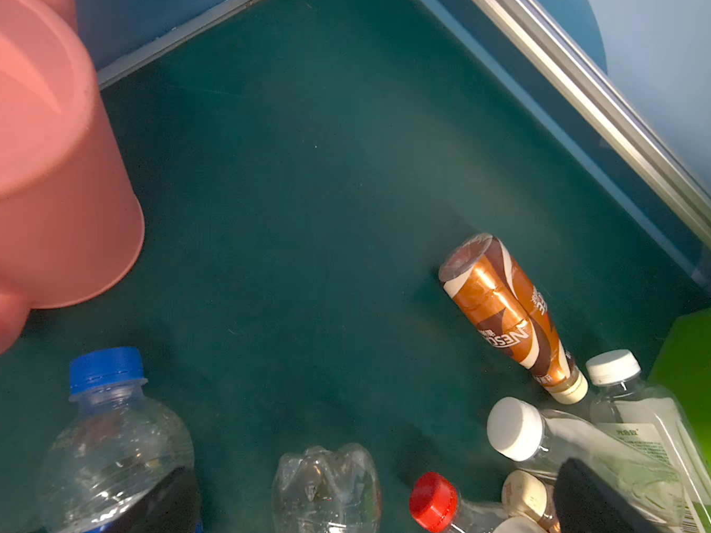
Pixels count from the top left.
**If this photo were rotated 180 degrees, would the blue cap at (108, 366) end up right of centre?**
yes

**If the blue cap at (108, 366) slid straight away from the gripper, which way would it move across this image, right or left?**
left

